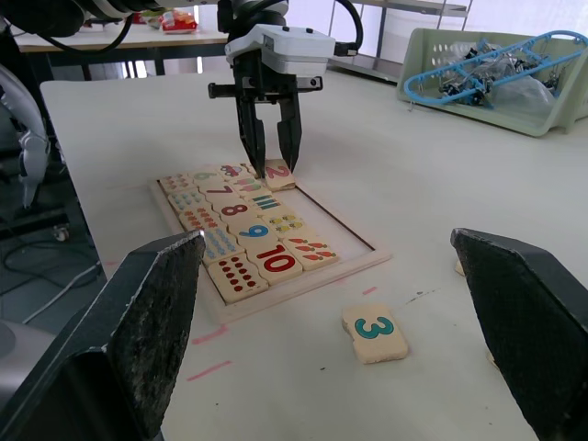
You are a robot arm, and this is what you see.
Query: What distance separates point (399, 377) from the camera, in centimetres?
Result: around 17.4 cm
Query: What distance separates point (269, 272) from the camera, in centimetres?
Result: around 23.1 cm
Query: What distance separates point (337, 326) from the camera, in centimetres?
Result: around 20.1 cm
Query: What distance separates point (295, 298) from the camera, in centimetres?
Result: around 21.7 cm
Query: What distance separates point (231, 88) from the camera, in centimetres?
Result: around 33.0 cm
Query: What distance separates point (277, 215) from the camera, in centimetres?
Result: around 29.0 cm
